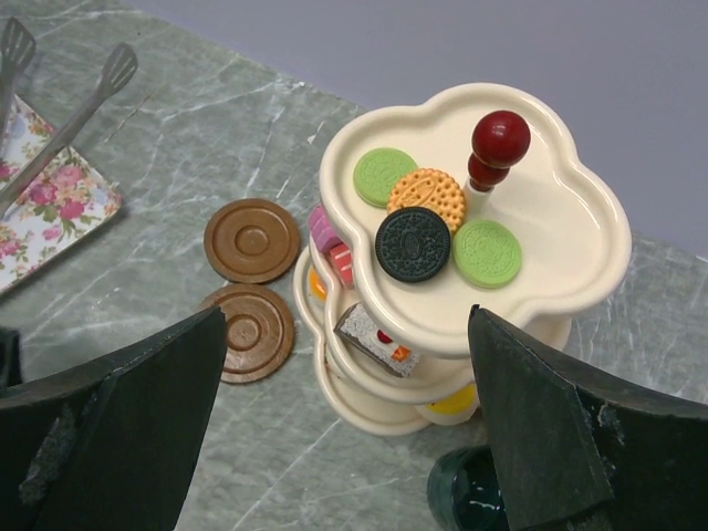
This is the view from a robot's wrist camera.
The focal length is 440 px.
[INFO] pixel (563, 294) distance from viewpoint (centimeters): 26.2
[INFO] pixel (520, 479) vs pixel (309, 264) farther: pixel (309, 264)
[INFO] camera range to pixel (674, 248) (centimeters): 62.5
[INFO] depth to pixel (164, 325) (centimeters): 46.3
